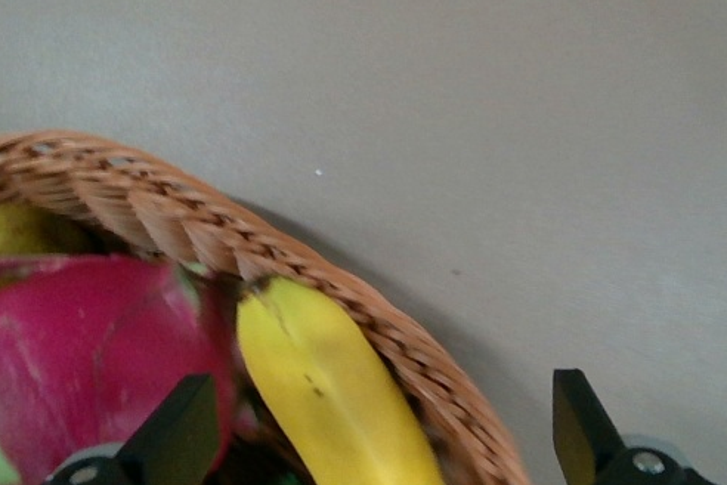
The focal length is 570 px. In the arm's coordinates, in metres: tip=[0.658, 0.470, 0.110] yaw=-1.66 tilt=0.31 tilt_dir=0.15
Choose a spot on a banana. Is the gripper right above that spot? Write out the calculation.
Banana: at (339, 405)
Where the gripper would land: (402, 363)
Error right in the picture ≈ -0.019 m
Error up in the picture ≈ -0.011 m
Picture right, in the arm's axes = (cos(yaw), sin(yaw)) = (cos(-1.66), sin(-1.66)) = (-0.089, -0.996)
Picture up, in the arm's axes = (-sin(yaw), cos(yaw)) = (0.996, -0.089)
Move = error right * picture right + error up * picture up = -0.019 * (-0.089, -0.996) + (-0.011) * (0.996, -0.089) = (-0.009, 0.020) m
New position = tip + move = (0.658, 0.470) + (-0.009, 0.020) = (0.649, 0.490) m
Distance to move = sqrt((-0.009)^2 + 0.020^2) = 0.022 m
Lined up (within 0.02 m)? 0.022 >= 0.02, so no
